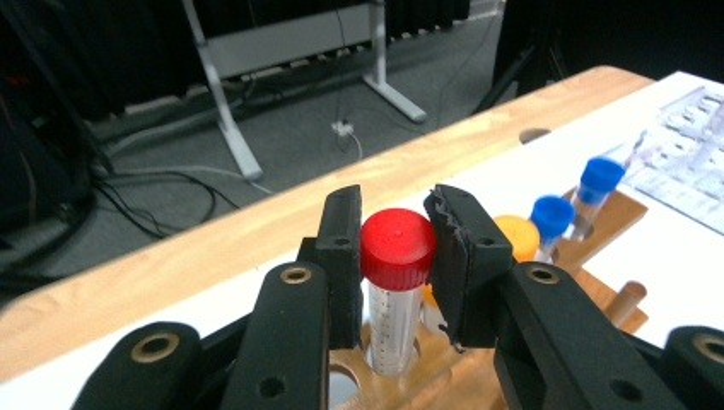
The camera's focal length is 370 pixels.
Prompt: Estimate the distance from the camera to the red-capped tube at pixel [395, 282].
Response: 9.5 centimeters

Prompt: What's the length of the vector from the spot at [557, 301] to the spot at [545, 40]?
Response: 155.4 centimeters

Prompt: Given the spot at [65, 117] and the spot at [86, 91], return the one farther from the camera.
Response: the spot at [86, 91]

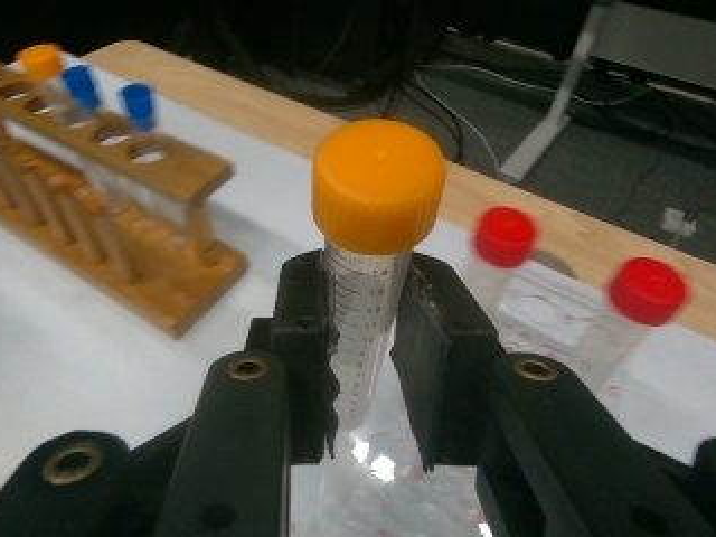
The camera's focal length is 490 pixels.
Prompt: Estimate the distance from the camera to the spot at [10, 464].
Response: 22.0 centimeters

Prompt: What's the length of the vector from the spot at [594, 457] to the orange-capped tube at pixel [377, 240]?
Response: 3.6 centimeters

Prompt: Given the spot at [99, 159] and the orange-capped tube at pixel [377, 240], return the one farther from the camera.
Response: the spot at [99, 159]

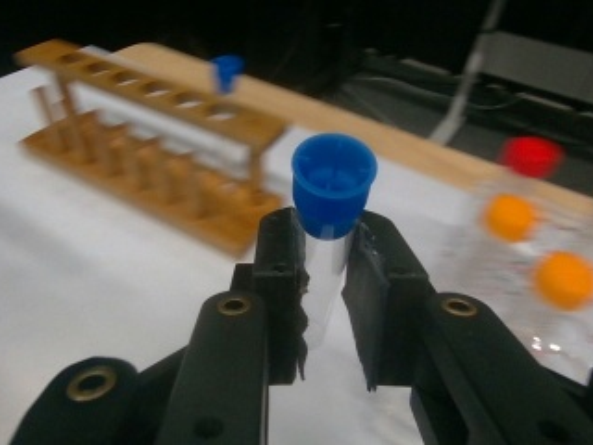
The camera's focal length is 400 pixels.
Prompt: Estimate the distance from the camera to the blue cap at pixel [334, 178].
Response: 7.2 centimeters

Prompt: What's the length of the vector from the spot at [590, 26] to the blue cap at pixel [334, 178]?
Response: 193.6 centimeters

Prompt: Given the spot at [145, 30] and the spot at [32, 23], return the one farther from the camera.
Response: the spot at [145, 30]

